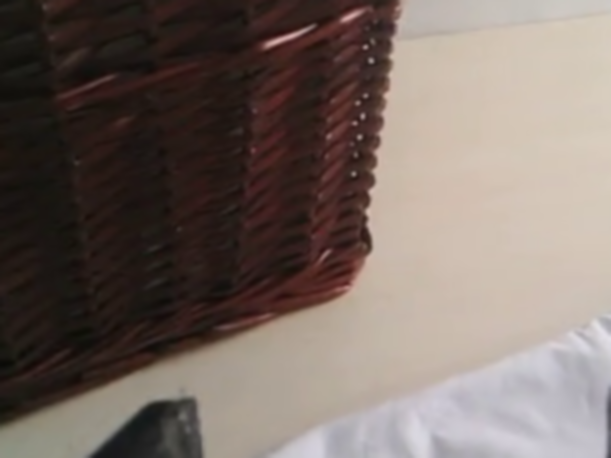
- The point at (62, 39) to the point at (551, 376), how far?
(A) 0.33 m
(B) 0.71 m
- A
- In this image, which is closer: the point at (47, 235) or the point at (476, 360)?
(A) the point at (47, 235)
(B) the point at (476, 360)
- A
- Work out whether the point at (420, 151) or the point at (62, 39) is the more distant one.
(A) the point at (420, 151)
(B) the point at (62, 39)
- A
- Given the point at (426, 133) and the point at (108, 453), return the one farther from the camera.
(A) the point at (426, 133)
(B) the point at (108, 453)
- A
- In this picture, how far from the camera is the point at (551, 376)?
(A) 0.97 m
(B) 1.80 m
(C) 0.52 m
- C
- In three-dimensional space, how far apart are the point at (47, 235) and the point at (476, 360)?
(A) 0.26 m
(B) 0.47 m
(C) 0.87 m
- A
